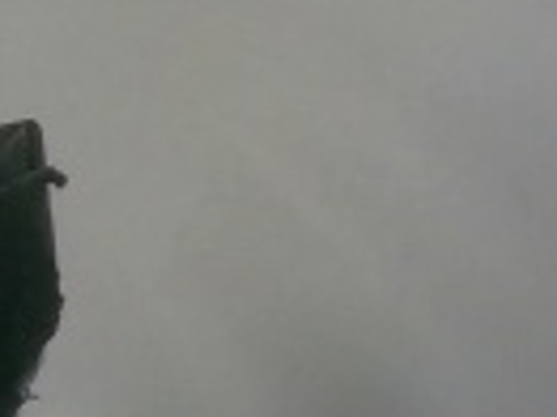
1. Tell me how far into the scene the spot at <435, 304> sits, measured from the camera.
0.17 m.
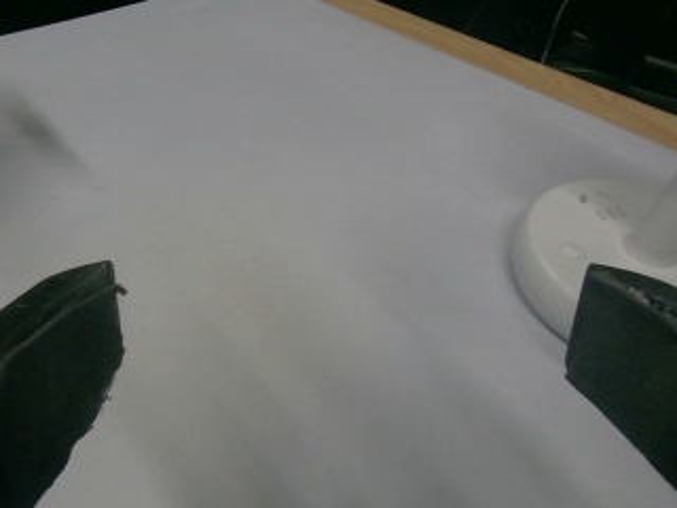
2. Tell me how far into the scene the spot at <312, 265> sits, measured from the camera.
0.26 m.
